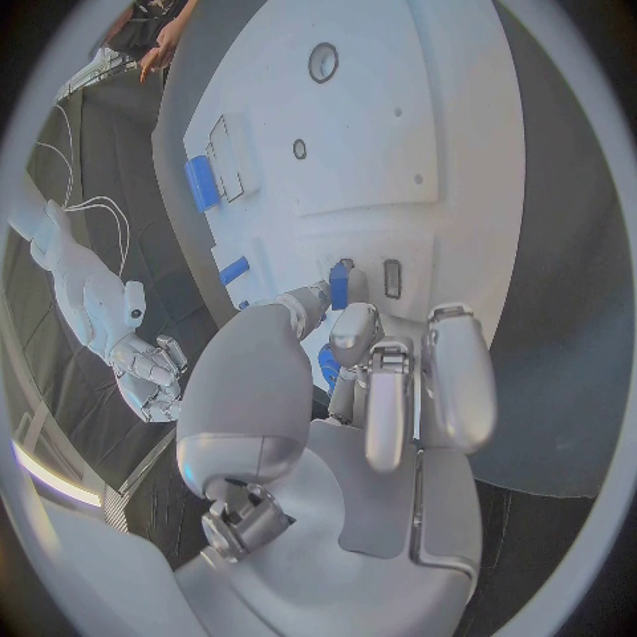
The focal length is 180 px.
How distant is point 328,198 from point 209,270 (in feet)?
1.36

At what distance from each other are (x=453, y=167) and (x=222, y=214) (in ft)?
0.91

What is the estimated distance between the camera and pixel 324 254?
14.6 centimetres

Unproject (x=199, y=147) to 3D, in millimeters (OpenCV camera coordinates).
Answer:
(-181, -206, 180)

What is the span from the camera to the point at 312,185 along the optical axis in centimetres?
11.8

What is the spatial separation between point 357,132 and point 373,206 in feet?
0.13

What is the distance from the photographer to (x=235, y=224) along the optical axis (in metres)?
0.21

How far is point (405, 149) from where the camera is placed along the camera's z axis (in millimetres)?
73

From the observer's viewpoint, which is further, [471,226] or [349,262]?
[349,262]

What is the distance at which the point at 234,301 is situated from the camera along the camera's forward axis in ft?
1.05

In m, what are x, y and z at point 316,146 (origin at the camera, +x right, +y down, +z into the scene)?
(-0.004, -0.095, 0.100)

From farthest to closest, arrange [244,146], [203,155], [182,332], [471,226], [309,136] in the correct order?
[182,332] → [203,155] → [244,146] → [309,136] → [471,226]

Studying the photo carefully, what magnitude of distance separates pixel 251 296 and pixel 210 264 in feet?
0.71

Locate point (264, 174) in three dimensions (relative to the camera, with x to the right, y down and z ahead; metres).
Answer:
(-0.054, -0.112, 0.143)

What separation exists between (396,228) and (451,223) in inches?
1.40

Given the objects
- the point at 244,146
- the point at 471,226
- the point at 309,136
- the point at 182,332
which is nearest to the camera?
the point at 471,226

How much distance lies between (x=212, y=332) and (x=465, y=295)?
1403 millimetres

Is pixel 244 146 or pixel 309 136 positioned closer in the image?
pixel 309 136

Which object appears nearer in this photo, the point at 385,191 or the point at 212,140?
the point at 385,191

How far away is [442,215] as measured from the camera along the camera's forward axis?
3.29 inches

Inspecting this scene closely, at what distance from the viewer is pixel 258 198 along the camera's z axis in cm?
16.6

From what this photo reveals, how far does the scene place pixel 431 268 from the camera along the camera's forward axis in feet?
0.33

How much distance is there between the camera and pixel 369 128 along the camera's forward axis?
7.7 cm
